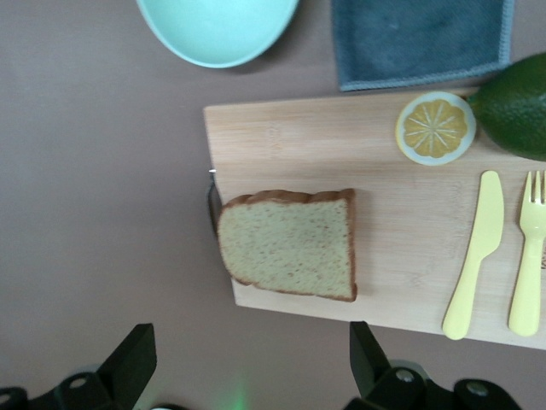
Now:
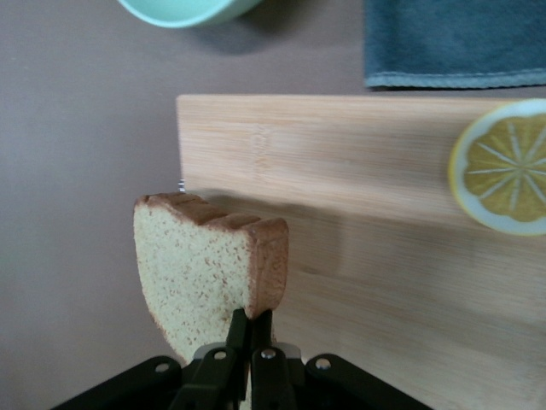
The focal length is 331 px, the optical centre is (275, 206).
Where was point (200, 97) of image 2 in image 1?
[224, 107]
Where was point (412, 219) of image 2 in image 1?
[378, 167]
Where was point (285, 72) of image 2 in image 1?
[284, 84]
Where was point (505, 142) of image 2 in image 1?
[422, 115]
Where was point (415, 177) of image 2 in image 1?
[376, 141]
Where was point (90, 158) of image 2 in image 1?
[120, 163]
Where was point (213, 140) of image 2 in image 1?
[237, 135]
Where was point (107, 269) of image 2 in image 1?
[142, 252]
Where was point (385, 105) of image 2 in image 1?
[354, 101]
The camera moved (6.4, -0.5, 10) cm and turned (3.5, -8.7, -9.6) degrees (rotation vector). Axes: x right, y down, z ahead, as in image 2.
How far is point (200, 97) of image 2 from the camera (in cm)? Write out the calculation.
In image 1: (224, 107)
Lens distortion: small
Corrected for the turn = (224, 107) rotated by (-3.5, 8.7, 9.6) degrees = (290, 127)
Disparity in x = 290 - 200 = 90 px
Pixels from centre = 290 - 275 = 15 px
Depth = (focal length · move right - pixels from centre · move ahead) / disparity = (331 · 6.4 - 15 · 10) / 90 = (2118.4 - 150) / 90 = 1968.4 / 90 = 21.9 cm
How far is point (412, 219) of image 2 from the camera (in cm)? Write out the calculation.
In image 1: (378, 167)
Lens distortion: small
Corrected for the turn = (378, 167) rotated by (-3.5, 8.7, 9.6) degrees = (439, 209)
Disparity in x = 439 - 412 = 27 px
Pixels from centre = 439 - 275 = 164 px
Depth = (focal length · move right - pixels from centre · move ahead) / disparity = (331 · 6.4 - 164 · 10) / 27 = (2118.4 - 1640) / 27 = 478.4 / 27 = 17.7 cm
